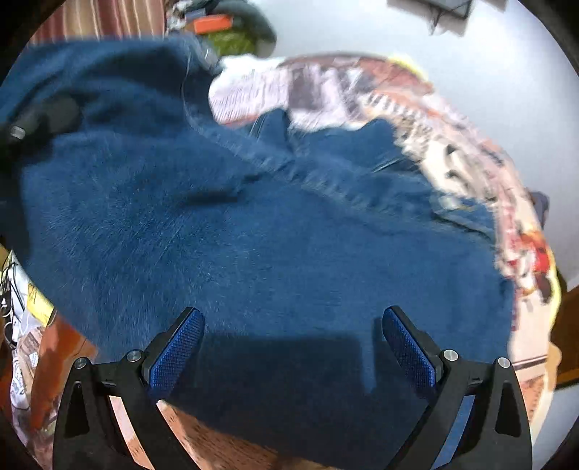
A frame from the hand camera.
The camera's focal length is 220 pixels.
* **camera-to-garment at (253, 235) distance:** 15.3 cm
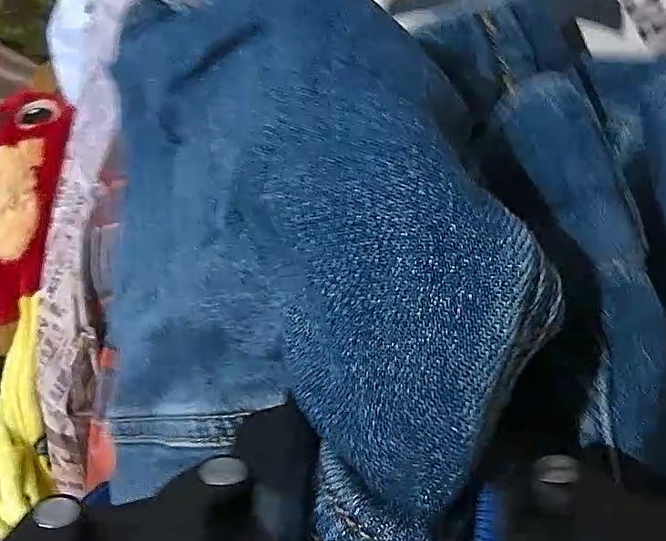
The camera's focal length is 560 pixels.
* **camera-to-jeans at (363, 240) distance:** 9.3 cm
